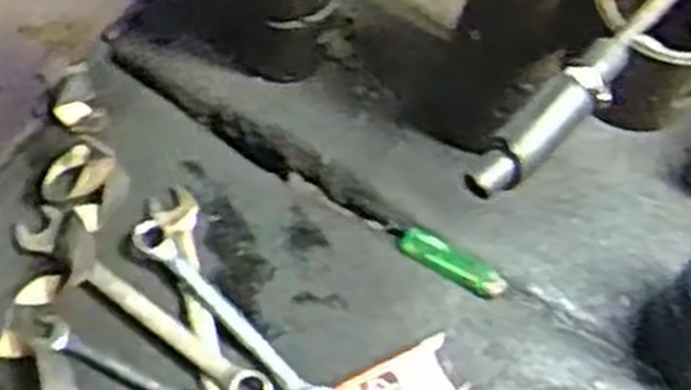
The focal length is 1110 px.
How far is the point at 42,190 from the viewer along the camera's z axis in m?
0.838

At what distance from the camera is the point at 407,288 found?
0.853 metres

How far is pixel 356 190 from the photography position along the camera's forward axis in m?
0.899

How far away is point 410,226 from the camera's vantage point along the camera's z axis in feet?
2.902

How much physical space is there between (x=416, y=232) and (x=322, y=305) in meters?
0.097

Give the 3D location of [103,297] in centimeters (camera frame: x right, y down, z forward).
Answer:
(-17.9, 7.6, 81.1)

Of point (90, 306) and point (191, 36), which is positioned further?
point (191, 36)

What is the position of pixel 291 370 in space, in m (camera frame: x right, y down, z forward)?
(-0.040, 0.127, 0.813)

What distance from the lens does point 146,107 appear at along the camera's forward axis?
90.7 cm

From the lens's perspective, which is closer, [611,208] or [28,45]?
[611,208]

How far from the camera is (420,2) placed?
0.997m

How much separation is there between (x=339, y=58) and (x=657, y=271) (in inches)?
11.86

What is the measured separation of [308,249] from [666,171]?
298 millimetres

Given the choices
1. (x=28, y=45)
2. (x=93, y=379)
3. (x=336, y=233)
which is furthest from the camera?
(x=28, y=45)

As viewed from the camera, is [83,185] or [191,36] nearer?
[83,185]

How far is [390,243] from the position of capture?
34.39 inches

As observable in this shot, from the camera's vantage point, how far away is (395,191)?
0.896 metres

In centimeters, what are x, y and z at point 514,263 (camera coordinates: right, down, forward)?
(12.8, 5.2, 87.5)

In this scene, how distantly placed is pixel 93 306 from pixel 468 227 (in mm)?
295

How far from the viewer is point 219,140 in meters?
0.907

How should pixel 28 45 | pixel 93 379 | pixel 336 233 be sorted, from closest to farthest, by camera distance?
pixel 93 379
pixel 336 233
pixel 28 45

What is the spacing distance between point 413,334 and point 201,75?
0.283 m

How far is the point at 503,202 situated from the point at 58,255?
0.346m
